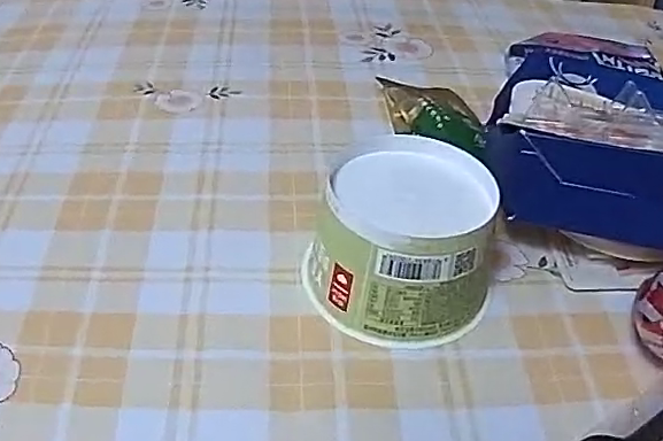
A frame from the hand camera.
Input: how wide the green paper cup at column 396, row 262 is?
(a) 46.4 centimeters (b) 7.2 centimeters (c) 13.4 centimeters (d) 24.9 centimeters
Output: (b) 7.2 centimeters
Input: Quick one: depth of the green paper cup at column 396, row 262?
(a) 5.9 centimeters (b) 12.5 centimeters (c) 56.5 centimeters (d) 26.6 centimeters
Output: (d) 26.6 centimeters
